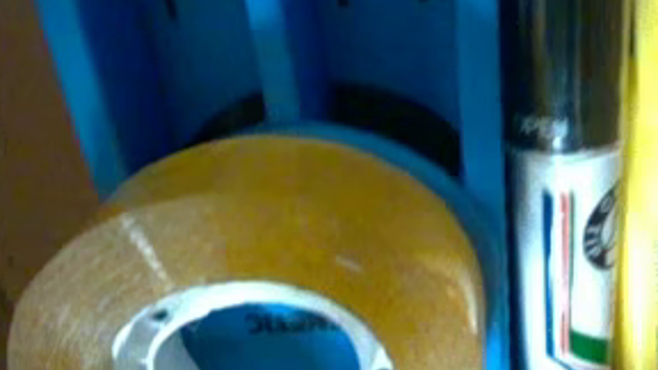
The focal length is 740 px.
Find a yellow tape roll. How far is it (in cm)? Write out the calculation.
Location: (259, 215)
Endpoints: (10, 354), (480, 354)
Apparent size = 480 − 10 = 470 px
Actual size ≈ 5.3 cm
Depth = focal length × actual size / apparent size = 740 × 5.3 / 470 = 8.3 cm
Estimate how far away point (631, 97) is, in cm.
10.1
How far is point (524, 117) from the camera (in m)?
0.094
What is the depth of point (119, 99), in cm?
9.2
